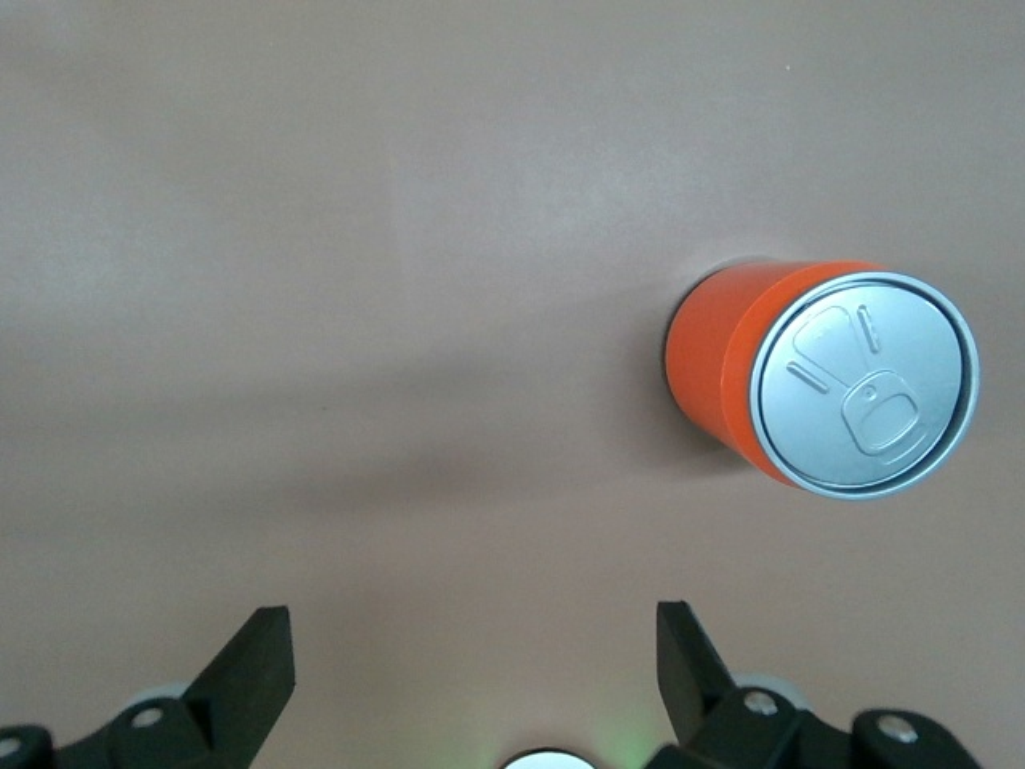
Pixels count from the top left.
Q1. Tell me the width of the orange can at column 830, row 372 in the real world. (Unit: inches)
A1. 6.7 inches

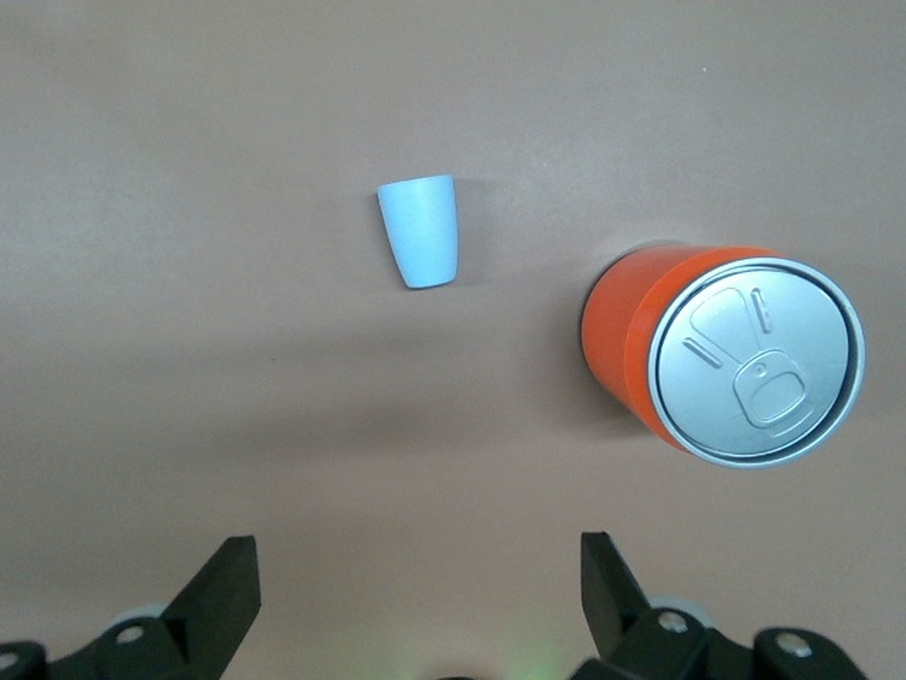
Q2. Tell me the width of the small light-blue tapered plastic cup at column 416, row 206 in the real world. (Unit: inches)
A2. 2.8 inches

